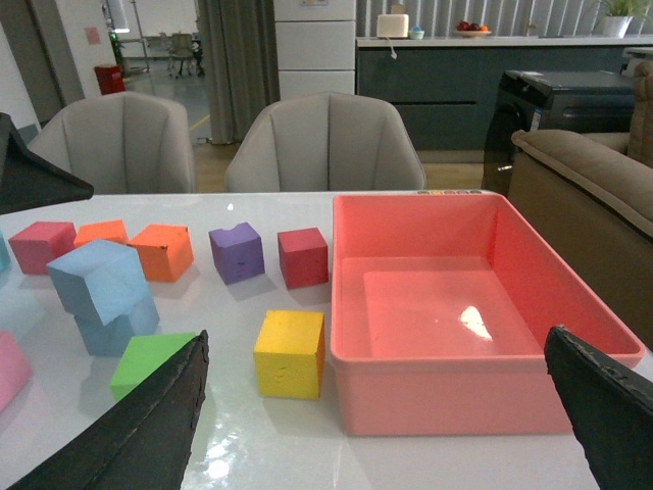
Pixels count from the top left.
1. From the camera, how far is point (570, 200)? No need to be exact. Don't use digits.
One hundred thirty centimetres
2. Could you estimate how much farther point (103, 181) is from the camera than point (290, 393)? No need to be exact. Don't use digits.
Sixty-six centimetres
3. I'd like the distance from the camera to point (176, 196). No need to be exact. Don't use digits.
Eighty-seven centimetres
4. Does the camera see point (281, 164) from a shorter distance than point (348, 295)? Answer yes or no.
No
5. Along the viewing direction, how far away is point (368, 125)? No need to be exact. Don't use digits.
One hundred two centimetres
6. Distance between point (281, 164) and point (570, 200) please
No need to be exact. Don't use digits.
Ninety-four centimetres
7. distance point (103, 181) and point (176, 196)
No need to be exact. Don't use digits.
Thirty-three centimetres
